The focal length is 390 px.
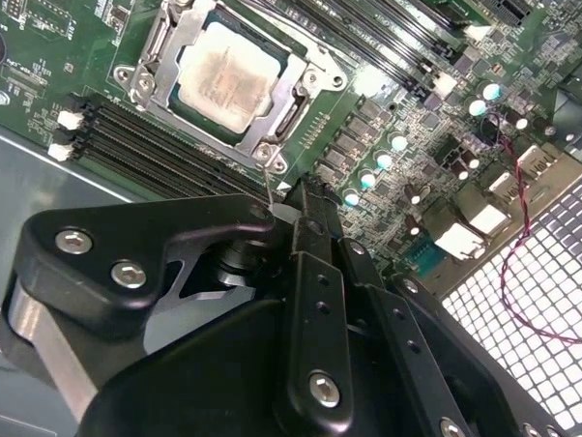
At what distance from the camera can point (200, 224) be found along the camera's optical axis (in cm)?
9.3

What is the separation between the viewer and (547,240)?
0.182m

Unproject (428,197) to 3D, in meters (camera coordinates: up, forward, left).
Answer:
(0.012, 0.228, -0.082)

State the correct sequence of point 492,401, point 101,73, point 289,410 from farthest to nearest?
point 101,73 > point 492,401 > point 289,410

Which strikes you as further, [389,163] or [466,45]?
[389,163]

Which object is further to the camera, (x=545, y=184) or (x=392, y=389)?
(x=545, y=184)

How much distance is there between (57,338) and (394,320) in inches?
2.70

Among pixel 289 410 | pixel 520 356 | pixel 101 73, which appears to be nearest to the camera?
pixel 289 410

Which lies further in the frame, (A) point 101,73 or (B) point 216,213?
(A) point 101,73

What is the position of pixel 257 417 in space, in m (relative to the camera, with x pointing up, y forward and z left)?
(-0.032, 0.060, 0.005)

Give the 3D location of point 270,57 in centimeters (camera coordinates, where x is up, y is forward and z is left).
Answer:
(7.6, 18.1, 1.0)

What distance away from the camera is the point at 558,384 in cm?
14.7

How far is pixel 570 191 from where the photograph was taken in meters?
0.183

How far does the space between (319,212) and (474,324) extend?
0.118m

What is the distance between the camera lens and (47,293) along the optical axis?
6.5 centimetres

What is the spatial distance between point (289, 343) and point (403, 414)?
24mm

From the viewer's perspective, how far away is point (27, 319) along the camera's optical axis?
0.069 metres

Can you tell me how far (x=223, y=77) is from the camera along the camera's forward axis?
186 millimetres

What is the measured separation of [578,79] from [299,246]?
17.5 cm

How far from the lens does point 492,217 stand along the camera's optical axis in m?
0.202

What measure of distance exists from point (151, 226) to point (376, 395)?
0.191 feet

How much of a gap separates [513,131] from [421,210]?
0.064 metres

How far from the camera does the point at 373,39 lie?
18.1 cm
